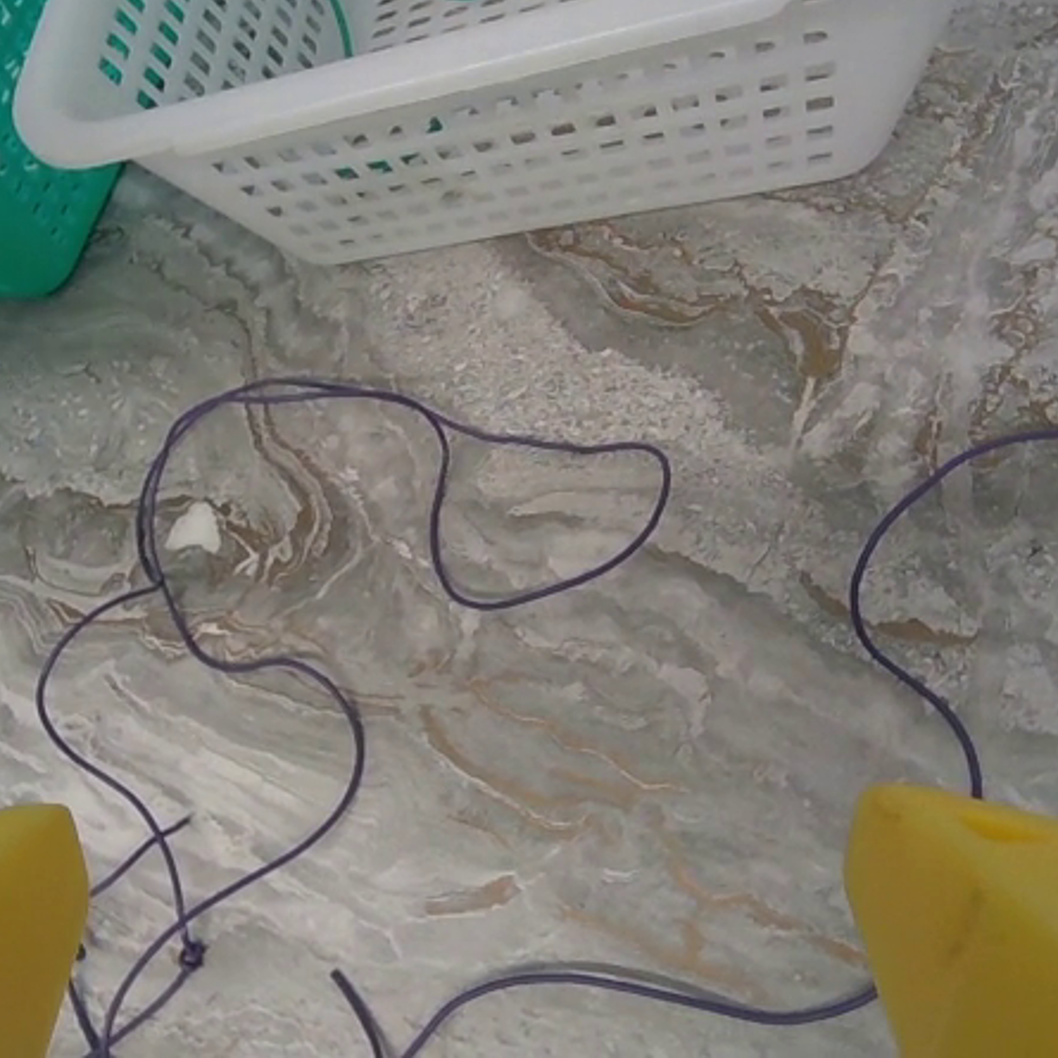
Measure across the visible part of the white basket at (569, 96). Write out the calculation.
Physical size ≈ 23.6 cm
Edges: (20, 90), (911, 90)
Size in the image = 911 − 20 = 891 px
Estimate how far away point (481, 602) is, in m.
0.258
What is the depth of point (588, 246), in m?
0.299
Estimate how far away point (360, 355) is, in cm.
31.3
